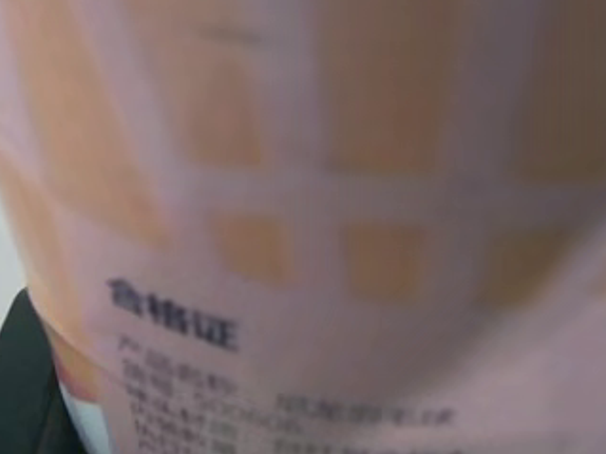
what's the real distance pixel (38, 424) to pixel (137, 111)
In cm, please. 2.8 centimetres
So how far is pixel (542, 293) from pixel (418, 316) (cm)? 0.9 centimetres
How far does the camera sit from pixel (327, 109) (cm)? 4.6 centimetres
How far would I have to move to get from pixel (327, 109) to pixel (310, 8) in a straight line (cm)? 0.6 centimetres
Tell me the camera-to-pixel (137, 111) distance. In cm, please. 4.9 centimetres
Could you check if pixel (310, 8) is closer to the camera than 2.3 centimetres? Nope
